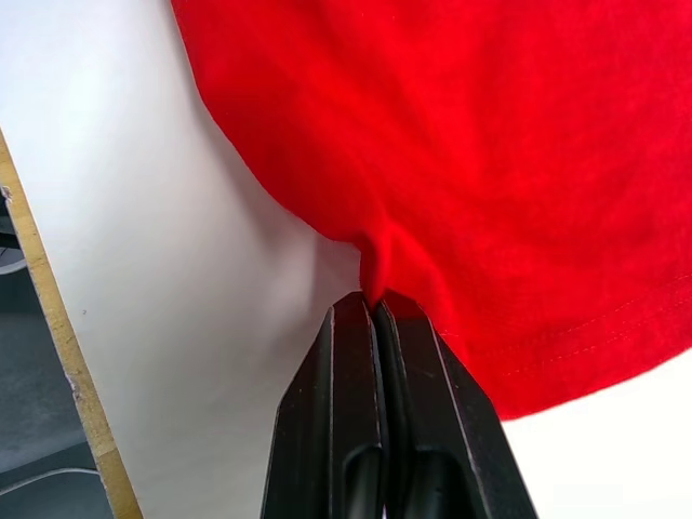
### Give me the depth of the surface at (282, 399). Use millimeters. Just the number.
65

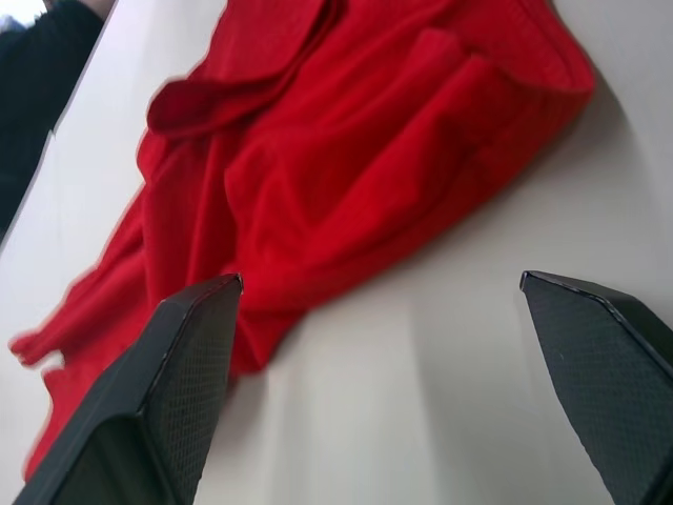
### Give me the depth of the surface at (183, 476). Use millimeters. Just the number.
65

